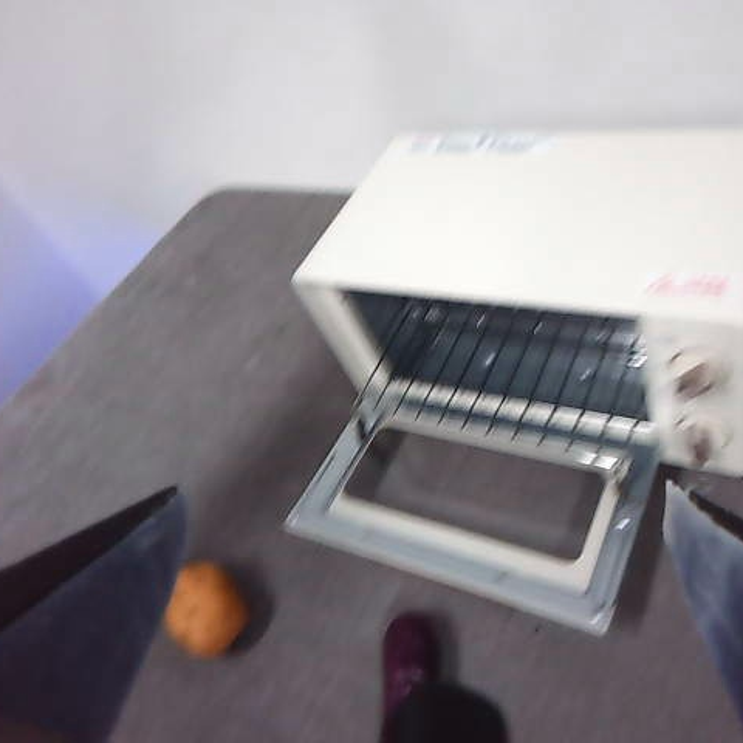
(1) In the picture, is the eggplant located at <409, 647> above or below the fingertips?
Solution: below
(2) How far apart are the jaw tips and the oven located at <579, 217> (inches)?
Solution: 17.0
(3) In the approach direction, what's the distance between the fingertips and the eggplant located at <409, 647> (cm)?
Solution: 29.5
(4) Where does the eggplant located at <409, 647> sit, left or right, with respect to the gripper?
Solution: left
